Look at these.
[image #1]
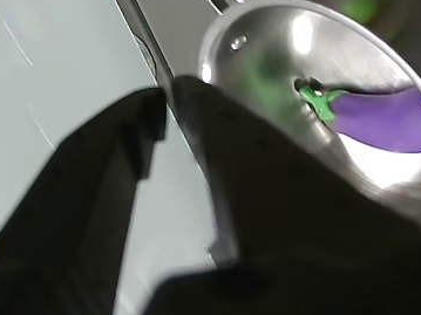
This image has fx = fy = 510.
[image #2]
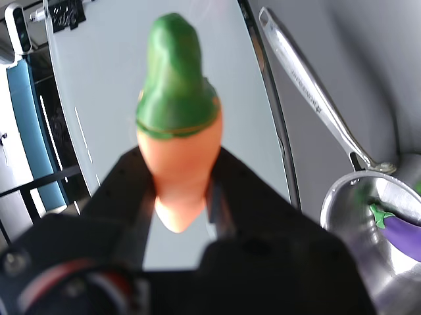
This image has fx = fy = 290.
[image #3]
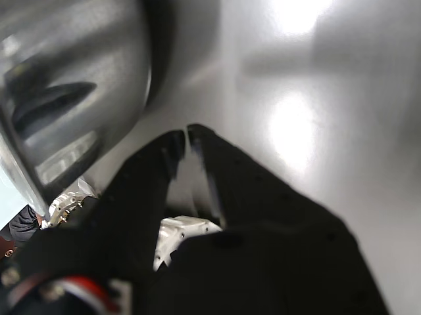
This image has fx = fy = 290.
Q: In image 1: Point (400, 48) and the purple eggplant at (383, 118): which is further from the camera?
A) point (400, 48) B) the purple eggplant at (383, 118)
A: B)
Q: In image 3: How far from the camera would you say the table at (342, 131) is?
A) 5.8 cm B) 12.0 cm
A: B)
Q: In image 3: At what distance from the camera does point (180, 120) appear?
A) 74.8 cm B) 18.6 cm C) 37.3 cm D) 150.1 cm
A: B)
